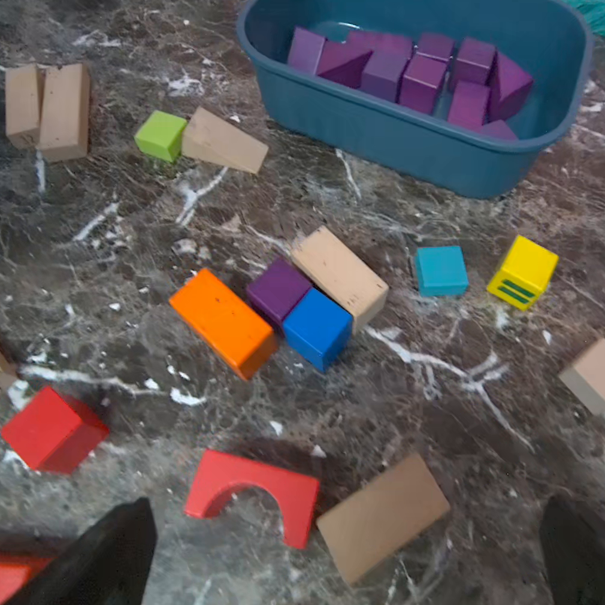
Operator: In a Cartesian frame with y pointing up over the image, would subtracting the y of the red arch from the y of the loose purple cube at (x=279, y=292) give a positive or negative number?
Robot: positive
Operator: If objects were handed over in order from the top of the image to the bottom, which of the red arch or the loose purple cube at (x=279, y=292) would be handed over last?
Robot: the red arch
